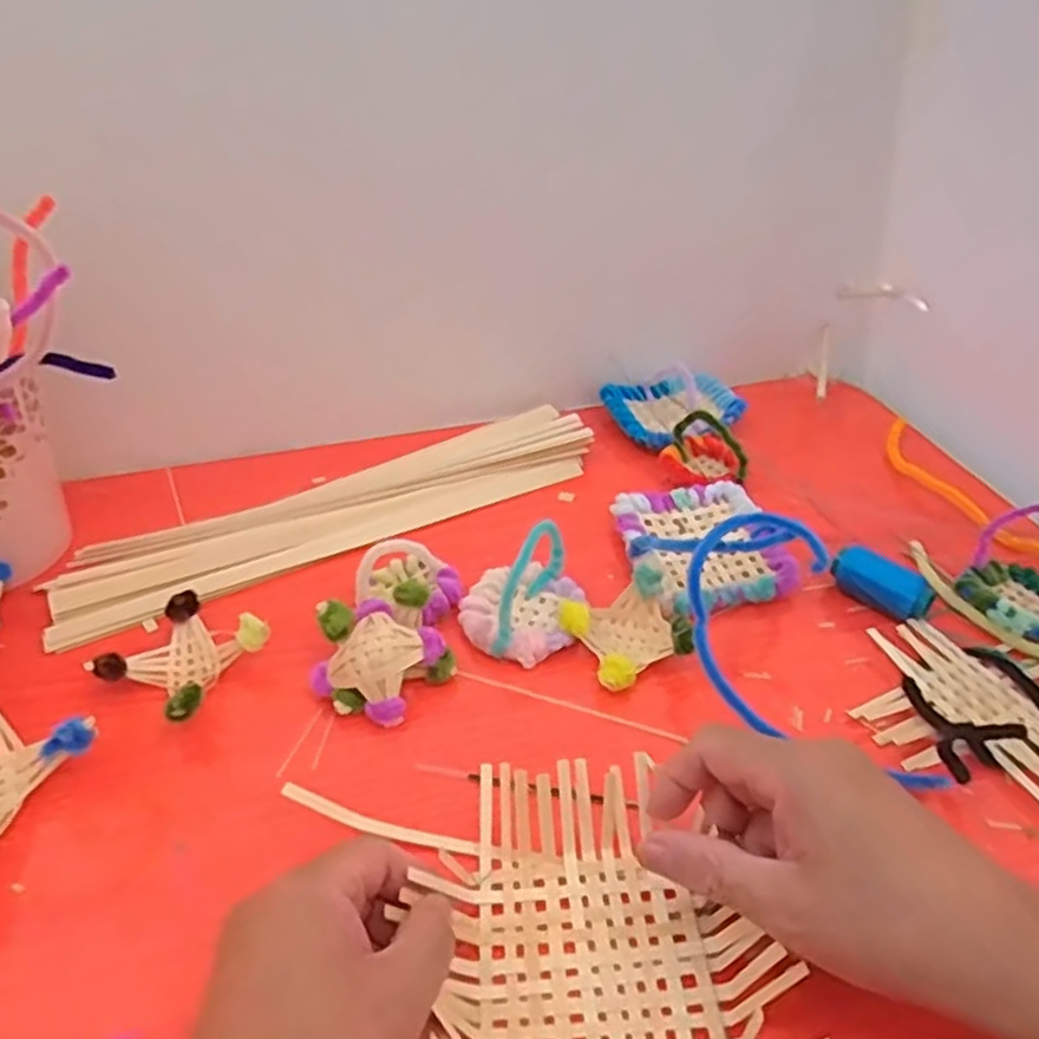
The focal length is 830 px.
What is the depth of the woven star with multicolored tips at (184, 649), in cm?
43.3
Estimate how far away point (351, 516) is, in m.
0.543
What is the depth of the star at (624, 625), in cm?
44.1
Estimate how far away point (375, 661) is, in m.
0.414
